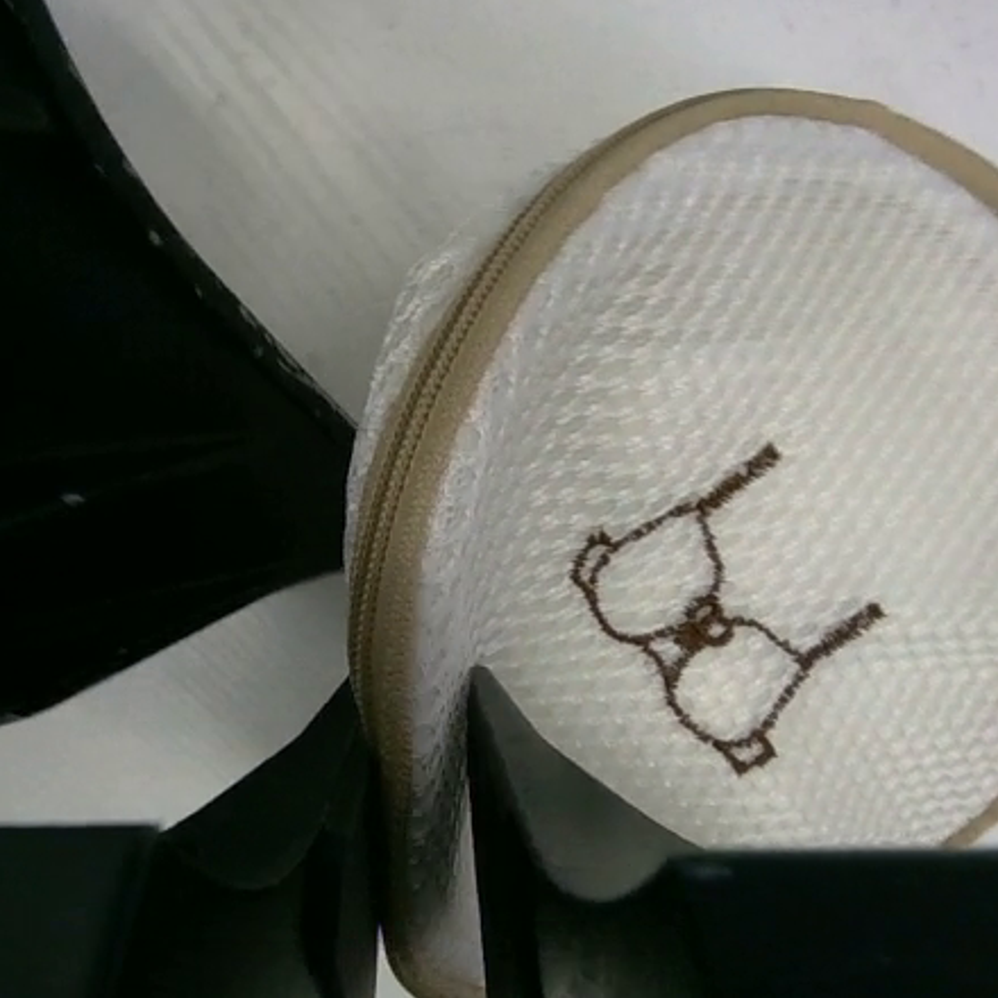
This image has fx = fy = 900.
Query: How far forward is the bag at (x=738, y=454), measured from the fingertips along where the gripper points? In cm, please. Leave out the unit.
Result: 1.4
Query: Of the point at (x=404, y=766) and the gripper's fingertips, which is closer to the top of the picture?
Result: The gripper's fingertips.
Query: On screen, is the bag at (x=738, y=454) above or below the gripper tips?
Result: Above.
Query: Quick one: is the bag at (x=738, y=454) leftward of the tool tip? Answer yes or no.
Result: No.
